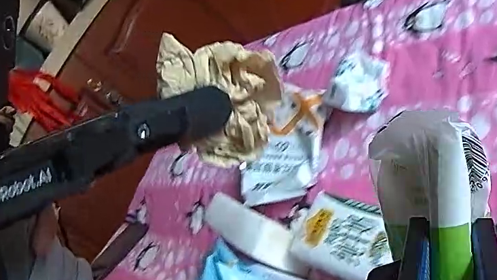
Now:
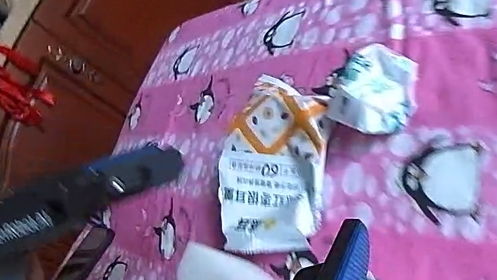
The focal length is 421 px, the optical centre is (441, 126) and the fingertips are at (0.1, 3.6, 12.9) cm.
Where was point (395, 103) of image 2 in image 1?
[372, 91]
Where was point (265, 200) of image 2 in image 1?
[277, 169]
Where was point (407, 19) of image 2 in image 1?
[386, 37]
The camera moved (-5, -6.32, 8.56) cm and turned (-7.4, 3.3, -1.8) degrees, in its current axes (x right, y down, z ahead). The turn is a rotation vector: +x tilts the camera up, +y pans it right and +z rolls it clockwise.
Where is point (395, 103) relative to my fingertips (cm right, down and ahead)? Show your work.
In image 1: (372, 91)
Lens distortion: small
Without the rotation = (372, 91) rotated by (7.4, -3.3, 1.8) degrees = (347, 32)
Shift in y = 32 - 103 = -71 px
Pixels from centre = 32 - 126 = -94 px
Depth = (focal length * move down - pixels from centre * move ahead) / shift = (421 * (-6.32) - (-94) * 8.56) / (-71) = (-2660.72 - (-804.64)) / (-71) = -1856.08 / (-71) = 26.1 cm
Right of the camera = (x - centre x) * depth / focal length = (395 - 441) * 26.1 / 421 = -2.9 cm
Down from the camera = (y - centre y) * depth / focal length = (103 - 126) * 26.1 / 421 = -1.4 cm
Offset = (right, down, depth) - fingertips = (-2.9, -1.4, 26.1) - (0.1, 3.6, 12.9) = (-3.0, -5.0, 13.2) cm
Is that point where the fingertips would close? no
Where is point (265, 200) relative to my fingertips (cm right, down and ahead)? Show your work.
In image 1: (277, 169)
Lens distortion: large, but it has little effect on this depth
Without the rotation = (277, 169) rotated by (7.4, -3.3, 1.8) degrees = (249, 109)
Shift in y = 109 - 200 = -91 px
Pixels from centre = 109 - 126 = -17 px
Depth = (focal length * move down - pixels from centre * move ahead) / shift = (421 * (-6.32) - (-17) * 8.56) / (-91) = (-2660.72 - (-145.52)) / (-91) = -2515.2 / (-91) = 27.6 cm
Right of the camera ≈ -12.4 cm
Down from the camera ≈ 5.3 cm
Offset = (right, down, depth) - fingertips = (-12.4, 5.3, 27.6) - (0.1, 3.6, 12.9) = (-12.5, 1.7, 14.7) cm
Is that point where the fingertips would close? no
